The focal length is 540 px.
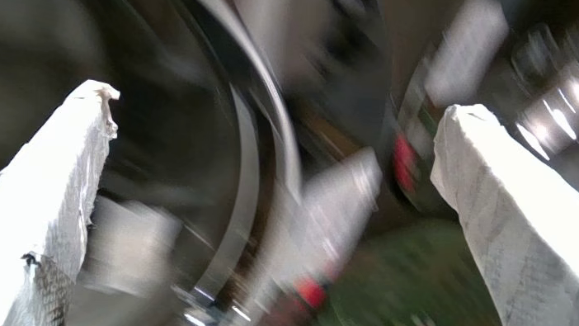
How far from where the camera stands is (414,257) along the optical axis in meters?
0.780

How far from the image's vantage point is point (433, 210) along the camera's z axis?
71.8 cm

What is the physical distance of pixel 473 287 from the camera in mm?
799

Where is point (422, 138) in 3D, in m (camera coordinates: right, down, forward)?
(0.135, -0.027, 0.578)

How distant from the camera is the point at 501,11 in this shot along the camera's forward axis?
19.81 inches

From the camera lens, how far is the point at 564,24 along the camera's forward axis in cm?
60.1

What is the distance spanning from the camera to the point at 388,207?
26.83 inches

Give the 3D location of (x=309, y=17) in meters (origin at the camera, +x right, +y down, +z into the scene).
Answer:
(0.014, -0.111, 0.409)

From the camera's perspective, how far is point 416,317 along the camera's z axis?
864mm

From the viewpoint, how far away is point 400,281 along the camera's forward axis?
2.605 ft

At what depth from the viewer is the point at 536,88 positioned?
67.9cm
